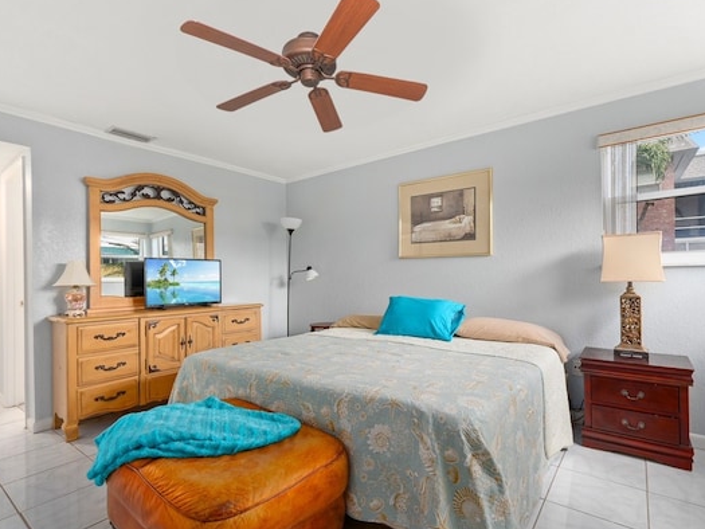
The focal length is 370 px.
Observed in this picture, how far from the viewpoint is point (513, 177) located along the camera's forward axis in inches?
126

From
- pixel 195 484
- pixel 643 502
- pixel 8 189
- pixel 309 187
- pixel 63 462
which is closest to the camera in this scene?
pixel 195 484

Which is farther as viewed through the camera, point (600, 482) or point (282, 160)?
point (282, 160)

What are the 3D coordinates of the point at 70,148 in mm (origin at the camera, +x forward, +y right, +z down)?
(3048, -2348, -963)

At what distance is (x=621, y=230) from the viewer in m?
2.71

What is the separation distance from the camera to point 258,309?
4000 mm

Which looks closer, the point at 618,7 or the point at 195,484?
the point at 195,484

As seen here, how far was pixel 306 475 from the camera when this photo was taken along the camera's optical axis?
1.32 meters

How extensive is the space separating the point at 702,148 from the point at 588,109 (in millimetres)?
754

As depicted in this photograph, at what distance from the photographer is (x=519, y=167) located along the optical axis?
316cm

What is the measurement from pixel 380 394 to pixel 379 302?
8.08ft

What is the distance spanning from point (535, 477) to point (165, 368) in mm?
2821

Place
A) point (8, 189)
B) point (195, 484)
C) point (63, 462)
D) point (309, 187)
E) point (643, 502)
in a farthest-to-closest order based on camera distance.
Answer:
point (309, 187)
point (8, 189)
point (63, 462)
point (643, 502)
point (195, 484)

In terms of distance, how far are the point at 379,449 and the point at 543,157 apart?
2.67m

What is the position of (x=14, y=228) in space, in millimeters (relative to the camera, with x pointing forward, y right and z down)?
(3182, -2959, -308)

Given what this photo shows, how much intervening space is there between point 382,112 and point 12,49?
2344mm

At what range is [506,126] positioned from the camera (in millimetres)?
3221

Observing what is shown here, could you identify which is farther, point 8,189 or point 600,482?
point 8,189

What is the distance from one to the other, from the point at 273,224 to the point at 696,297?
4065mm

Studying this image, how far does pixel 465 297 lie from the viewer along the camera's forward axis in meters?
3.42

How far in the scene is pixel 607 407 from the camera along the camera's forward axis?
241 cm

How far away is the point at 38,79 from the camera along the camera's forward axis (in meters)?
2.38

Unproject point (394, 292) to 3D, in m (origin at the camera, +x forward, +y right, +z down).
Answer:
(3.89, 0.43, 0.29)
